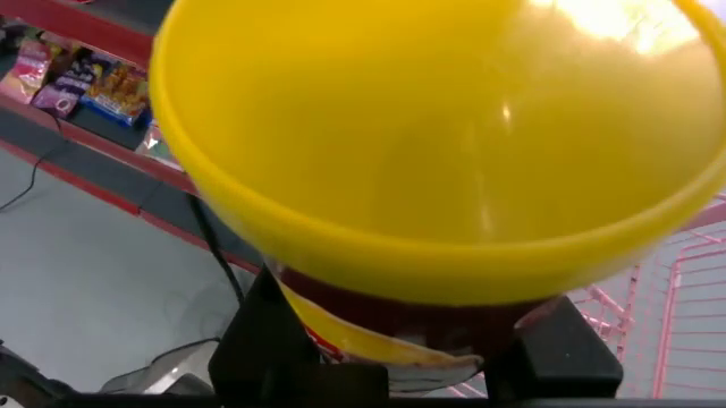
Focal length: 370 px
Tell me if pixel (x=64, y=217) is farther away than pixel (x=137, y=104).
Yep
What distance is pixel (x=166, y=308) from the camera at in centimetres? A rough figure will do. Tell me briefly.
115cm or so.
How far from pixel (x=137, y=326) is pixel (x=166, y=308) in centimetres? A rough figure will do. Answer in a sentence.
That's roughly 10cm.
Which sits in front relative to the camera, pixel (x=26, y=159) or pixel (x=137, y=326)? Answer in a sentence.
That's pixel (x=137, y=326).
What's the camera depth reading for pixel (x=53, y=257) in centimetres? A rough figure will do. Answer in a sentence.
I'd say 123cm.
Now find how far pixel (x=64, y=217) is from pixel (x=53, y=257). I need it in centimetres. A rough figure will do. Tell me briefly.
Roughly 15cm in a straight line.
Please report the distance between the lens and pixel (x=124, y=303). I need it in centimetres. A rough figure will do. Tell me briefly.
Somewhere near 116cm.
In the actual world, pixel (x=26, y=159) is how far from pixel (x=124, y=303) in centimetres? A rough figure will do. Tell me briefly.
68cm or so.
